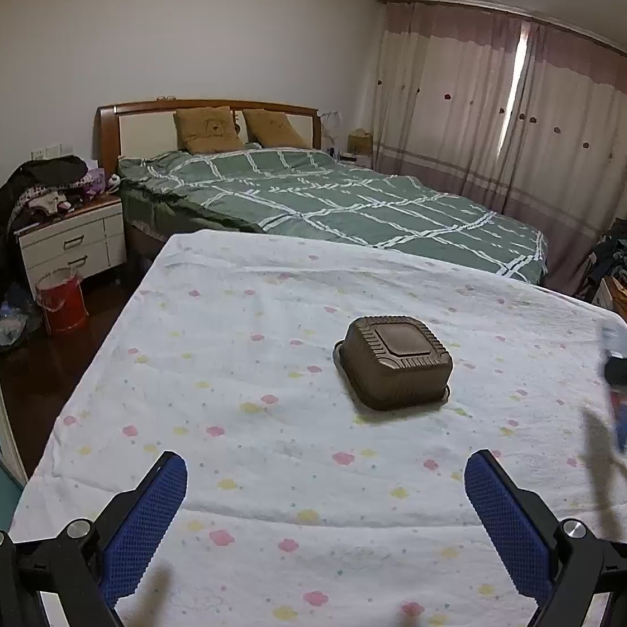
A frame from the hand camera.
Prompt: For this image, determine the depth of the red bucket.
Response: 118.9 centimeters

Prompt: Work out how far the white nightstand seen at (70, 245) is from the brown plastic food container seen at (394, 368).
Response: 174.0 centimeters

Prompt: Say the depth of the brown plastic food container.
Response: 19.6 centimeters

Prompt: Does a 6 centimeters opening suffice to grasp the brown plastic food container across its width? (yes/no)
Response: No

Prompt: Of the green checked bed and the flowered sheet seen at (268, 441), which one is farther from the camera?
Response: The green checked bed

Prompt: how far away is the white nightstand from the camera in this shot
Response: 126.7 centimeters

